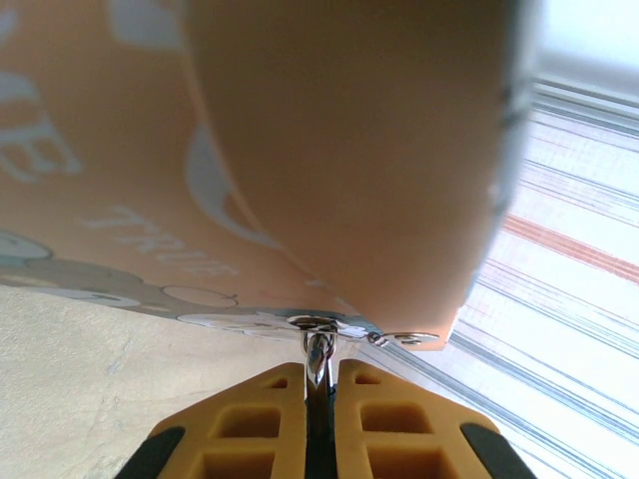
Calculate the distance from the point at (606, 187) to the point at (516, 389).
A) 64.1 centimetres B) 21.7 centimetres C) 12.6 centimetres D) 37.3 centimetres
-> D
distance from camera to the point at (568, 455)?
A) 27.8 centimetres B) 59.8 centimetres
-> B
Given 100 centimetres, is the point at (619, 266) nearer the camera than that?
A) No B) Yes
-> B
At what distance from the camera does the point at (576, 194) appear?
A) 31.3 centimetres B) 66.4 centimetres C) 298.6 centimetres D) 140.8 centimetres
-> B
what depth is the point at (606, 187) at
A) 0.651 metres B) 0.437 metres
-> A
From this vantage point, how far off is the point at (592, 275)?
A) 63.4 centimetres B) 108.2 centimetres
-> A
